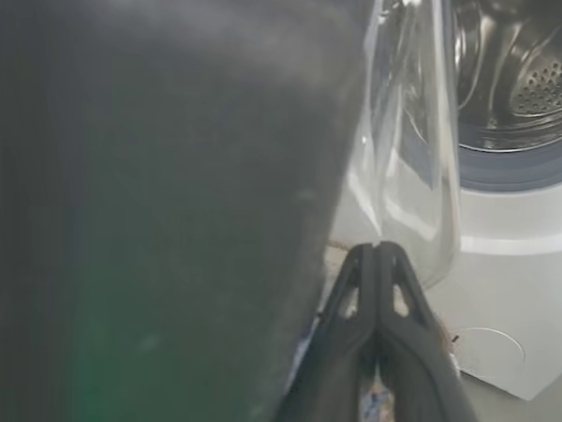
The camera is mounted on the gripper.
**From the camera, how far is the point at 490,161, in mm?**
476 millimetres

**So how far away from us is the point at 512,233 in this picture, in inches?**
19.7 inches

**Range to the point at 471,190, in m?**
0.501 metres

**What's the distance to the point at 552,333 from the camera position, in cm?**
54.5 centimetres

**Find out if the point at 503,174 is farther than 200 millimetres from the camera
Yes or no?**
Yes

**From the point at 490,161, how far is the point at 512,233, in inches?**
3.7 inches

